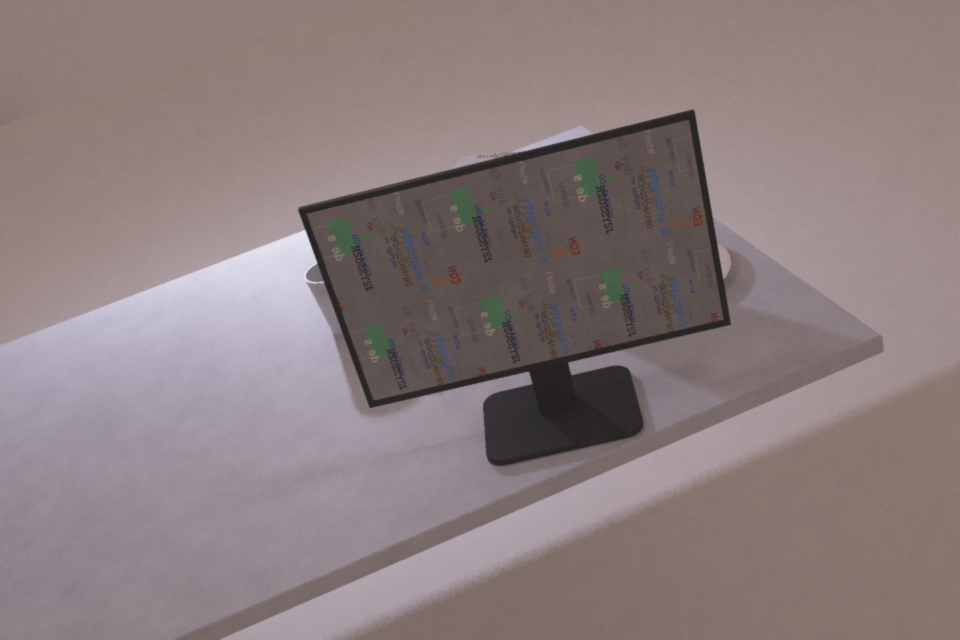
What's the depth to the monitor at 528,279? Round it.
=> 1.6m
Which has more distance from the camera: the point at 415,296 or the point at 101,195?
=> the point at 101,195
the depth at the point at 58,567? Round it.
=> 1.7m
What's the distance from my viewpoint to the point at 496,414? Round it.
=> 1.7m
